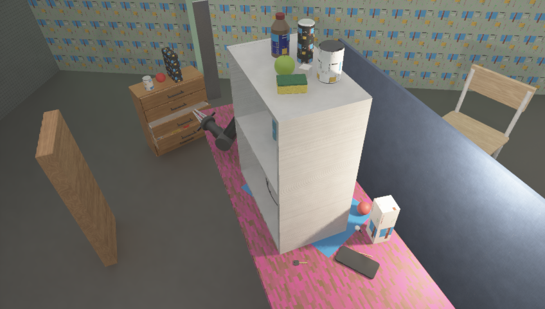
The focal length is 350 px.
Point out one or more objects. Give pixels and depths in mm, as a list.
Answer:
- can [305, 40]: 1100 mm
- phone [357, 262]: 1309 mm
- cube [305, 70]: 1070 mm
- ball [364, 208]: 1445 mm

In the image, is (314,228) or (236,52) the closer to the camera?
(236,52)

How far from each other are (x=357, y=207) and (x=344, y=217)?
0.460 feet

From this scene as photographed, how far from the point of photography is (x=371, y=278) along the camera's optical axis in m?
1.262

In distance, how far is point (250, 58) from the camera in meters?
1.195

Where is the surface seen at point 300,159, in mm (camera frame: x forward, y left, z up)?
(1050, -84, -16)

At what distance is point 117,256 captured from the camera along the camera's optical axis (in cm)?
232.8

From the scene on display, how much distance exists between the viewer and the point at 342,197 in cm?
126.1

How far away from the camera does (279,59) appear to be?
3.502 feet

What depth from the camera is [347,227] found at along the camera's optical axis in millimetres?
1436

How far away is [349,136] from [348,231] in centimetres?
51.5

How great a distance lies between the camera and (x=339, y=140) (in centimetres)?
105.9

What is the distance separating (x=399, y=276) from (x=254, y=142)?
725 mm

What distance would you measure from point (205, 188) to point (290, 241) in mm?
1577

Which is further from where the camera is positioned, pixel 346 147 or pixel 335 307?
pixel 335 307

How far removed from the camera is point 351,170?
1.179m

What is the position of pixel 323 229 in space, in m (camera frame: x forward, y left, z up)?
(1.353, -0.198, -0.290)

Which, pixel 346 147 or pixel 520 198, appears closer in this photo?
pixel 346 147
